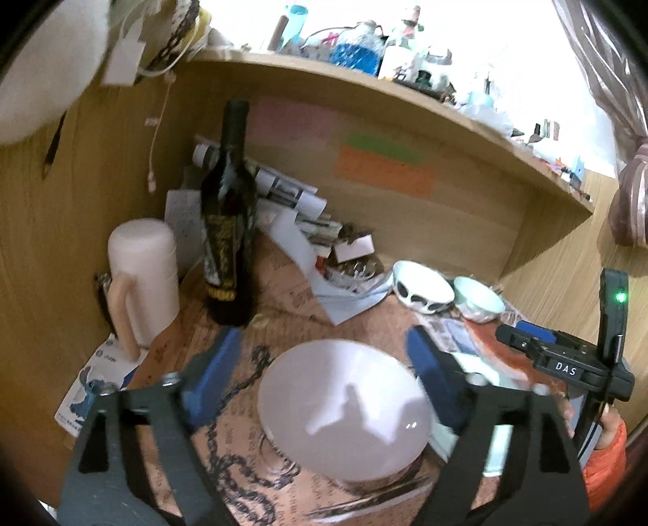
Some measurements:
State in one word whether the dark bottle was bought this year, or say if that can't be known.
Unknown
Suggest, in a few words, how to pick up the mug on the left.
Grasp it by its handle.
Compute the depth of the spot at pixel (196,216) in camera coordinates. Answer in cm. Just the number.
32.1
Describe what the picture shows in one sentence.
A gripper with blue pads reaches toward a white bowl on a cluttered wooden desk that also holds a dark bottle, a mug and smaller bowls, beneath a shelf of small bottles.
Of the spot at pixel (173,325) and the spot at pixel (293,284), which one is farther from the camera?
spot at pixel (293,284)
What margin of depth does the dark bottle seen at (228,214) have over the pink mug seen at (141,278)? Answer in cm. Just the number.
6.1
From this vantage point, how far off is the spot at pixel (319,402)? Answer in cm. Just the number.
23.0
